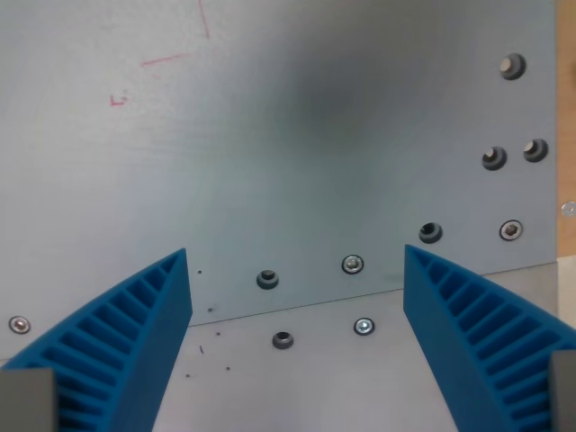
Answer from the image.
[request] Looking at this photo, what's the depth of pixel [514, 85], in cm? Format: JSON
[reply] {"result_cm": 38.7}
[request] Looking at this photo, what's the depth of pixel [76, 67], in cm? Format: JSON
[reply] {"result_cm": 37.8}
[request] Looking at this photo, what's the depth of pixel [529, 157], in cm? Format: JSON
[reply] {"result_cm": 40.7}
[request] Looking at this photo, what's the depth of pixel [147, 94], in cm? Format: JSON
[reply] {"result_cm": 38.6}
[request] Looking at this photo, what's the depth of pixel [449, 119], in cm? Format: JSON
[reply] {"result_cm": 39.5}
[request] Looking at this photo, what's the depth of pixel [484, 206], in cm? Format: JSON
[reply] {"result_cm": 42.1}
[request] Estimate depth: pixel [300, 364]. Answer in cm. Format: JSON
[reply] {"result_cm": 47.5}
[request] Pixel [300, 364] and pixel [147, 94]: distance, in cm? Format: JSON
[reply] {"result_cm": 25.6}
